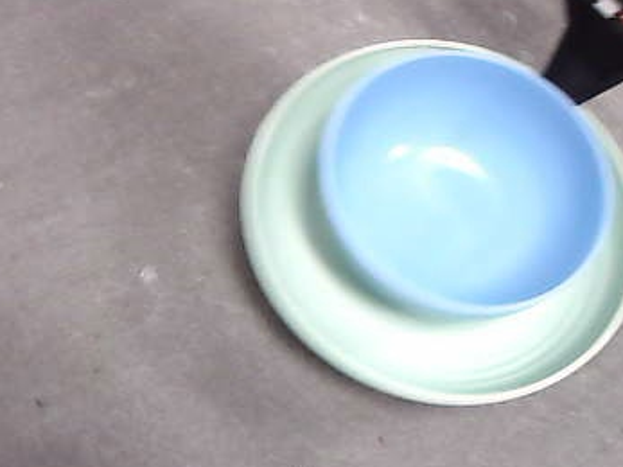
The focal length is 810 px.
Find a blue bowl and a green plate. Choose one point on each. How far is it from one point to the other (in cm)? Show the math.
Blue bowl: at (467, 176), depth ≈ 46.6 cm
Green plate: at (431, 360), depth ≈ 40.1 cm
Gap across the image ≈ 10.3 cm
Depth gap = 46.6 - 40.1 = 6.5 cm
Straight-line distance = sqrt(gap across the image^2 + depth gap^2) = sqrt(10.3^2 + 6.5^2) = 12.2 cm
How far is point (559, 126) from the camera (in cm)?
44.6
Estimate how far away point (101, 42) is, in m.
0.508
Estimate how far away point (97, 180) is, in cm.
44.9
